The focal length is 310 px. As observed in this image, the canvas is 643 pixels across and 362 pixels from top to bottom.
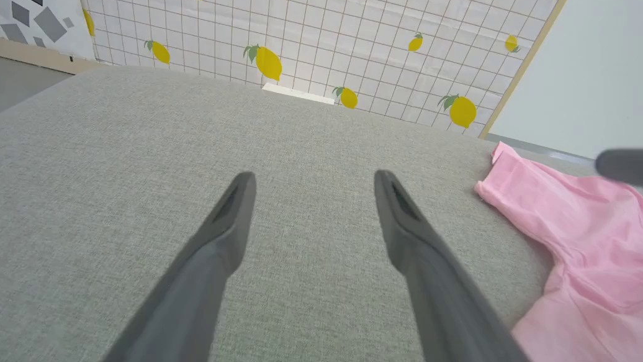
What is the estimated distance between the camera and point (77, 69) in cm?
91.9

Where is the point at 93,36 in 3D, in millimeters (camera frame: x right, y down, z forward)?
(-703, -443, 848)

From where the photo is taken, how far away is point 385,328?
0.605 feet

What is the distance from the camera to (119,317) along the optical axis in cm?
15.7

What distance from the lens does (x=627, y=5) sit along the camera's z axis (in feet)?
2.692

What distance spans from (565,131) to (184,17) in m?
1.312

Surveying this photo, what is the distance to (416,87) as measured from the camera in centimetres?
85.6

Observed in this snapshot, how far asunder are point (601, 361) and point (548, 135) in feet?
3.729

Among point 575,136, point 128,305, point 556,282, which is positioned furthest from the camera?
point 575,136

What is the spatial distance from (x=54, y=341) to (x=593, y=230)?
1.329 ft

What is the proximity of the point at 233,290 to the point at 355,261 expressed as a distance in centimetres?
8.2

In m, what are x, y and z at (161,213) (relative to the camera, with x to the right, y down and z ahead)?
(-0.114, 0.023, 0.210)

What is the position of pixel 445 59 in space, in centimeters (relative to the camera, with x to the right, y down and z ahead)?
(32.9, -32.2, 79.9)

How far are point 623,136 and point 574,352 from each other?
1.287m

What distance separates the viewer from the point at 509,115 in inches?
41.94

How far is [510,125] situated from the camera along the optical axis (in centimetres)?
109.2

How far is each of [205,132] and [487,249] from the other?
0.874 ft

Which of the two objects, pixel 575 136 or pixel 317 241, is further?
pixel 575 136

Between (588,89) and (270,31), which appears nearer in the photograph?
(270,31)

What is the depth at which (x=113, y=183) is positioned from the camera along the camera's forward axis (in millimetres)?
221

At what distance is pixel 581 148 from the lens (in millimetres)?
1121

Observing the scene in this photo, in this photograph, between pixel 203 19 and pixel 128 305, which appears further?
pixel 203 19

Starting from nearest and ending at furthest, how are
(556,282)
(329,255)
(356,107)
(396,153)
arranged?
1. (329,255)
2. (556,282)
3. (396,153)
4. (356,107)
